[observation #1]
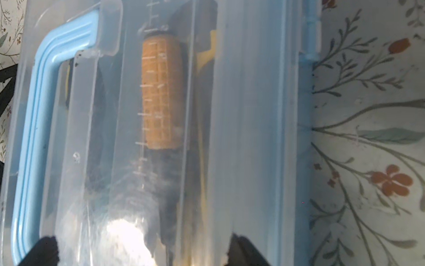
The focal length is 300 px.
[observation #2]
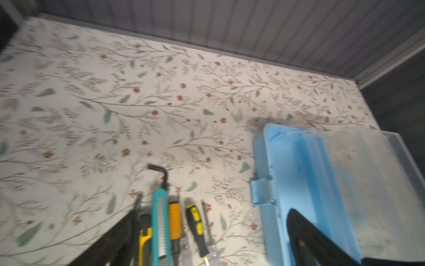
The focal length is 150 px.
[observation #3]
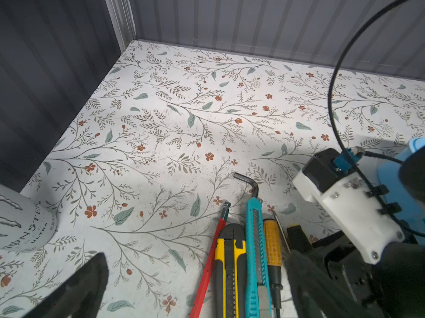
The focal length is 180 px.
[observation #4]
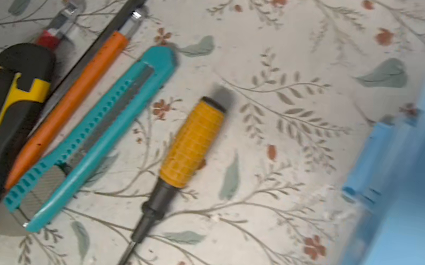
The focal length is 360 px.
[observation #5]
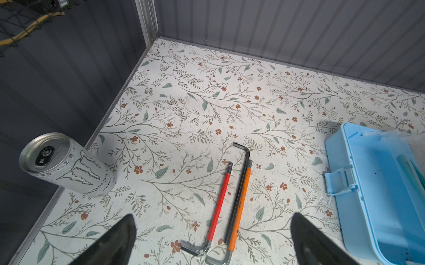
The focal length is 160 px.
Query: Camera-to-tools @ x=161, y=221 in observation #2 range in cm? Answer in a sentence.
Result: The depth at the tools @ x=161, y=221 in observation #2 is 26 cm.
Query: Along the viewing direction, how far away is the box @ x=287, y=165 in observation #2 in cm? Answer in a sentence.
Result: The distance between the camera and the box @ x=287, y=165 in observation #2 comes out to 39 cm.
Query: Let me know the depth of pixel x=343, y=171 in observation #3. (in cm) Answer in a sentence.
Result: Pixel x=343, y=171 in observation #3 appears at a camera distance of 18 cm.
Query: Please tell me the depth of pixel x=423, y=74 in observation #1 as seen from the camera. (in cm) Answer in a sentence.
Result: The camera is separated from pixel x=423, y=74 in observation #1 by 18 cm.
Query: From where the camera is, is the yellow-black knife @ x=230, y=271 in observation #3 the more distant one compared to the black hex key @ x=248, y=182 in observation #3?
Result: No.
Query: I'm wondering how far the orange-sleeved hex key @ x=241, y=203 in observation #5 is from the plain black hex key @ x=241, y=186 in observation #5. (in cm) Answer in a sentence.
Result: distance from the plain black hex key @ x=241, y=186 in observation #5 to the orange-sleeved hex key @ x=241, y=203 in observation #5 is roughly 3 cm
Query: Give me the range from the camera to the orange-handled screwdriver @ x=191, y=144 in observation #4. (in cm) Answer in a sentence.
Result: The orange-handled screwdriver @ x=191, y=144 in observation #4 has a depth from the camera of 23 cm.
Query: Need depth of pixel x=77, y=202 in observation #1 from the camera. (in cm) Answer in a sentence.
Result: The z-distance from the camera to pixel x=77, y=202 in observation #1 is 12 cm.
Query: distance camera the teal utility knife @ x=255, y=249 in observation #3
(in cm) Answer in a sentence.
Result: The distance between the camera and the teal utility knife @ x=255, y=249 in observation #3 comes out to 25 cm.
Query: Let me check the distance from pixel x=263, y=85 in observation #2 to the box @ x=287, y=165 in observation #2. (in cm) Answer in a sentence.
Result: A straight line from pixel x=263, y=85 in observation #2 to the box @ x=287, y=165 in observation #2 would be 25 cm long.
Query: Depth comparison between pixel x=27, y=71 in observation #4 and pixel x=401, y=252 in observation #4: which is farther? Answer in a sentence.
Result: Seen from the camera, of pixel x=27, y=71 in observation #4 and pixel x=401, y=252 in observation #4 the further one is pixel x=27, y=71 in observation #4.
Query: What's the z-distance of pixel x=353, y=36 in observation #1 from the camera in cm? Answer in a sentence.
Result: Measured from the camera, pixel x=353, y=36 in observation #1 is 20 cm away.
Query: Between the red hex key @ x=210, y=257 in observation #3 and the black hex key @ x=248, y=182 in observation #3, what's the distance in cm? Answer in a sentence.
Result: The actual distance between the red hex key @ x=210, y=257 in observation #3 and the black hex key @ x=248, y=182 in observation #3 is close to 13 cm.
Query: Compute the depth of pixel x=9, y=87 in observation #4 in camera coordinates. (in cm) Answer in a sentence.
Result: Looking through the camera, pixel x=9, y=87 in observation #4 is about 27 cm away.
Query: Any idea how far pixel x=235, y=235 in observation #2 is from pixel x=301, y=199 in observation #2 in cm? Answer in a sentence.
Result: The real-world distance between pixel x=235, y=235 in observation #2 and pixel x=301, y=199 in observation #2 is approximately 18 cm.
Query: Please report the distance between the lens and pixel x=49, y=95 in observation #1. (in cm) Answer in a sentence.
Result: The depth at pixel x=49, y=95 in observation #1 is 14 cm.
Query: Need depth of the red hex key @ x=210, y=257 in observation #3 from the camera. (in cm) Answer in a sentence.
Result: From the lens, the red hex key @ x=210, y=257 in observation #3 is about 24 cm away.
